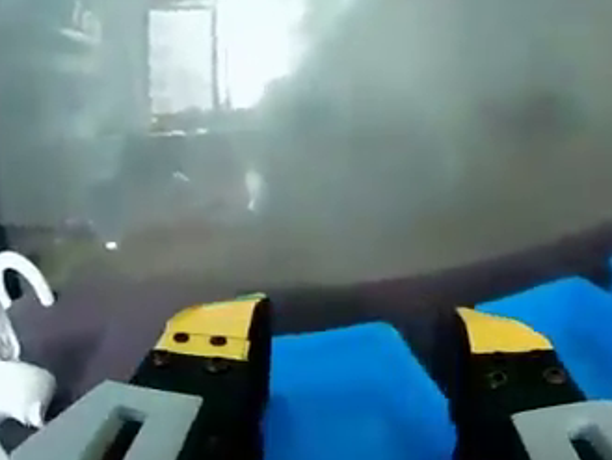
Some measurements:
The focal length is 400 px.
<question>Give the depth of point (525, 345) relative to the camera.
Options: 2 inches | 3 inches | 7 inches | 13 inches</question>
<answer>3 inches</answer>
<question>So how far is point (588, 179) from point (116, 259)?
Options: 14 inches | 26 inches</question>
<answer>26 inches</answer>
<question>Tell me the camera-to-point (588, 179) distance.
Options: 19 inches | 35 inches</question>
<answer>19 inches</answer>
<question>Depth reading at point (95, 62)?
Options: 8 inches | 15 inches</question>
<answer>15 inches</answer>
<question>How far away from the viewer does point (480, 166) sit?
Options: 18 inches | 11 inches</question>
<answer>18 inches</answer>
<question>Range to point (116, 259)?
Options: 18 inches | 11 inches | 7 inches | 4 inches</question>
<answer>18 inches</answer>
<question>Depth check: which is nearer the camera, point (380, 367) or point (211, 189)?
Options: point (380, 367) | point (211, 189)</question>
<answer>point (380, 367)</answer>
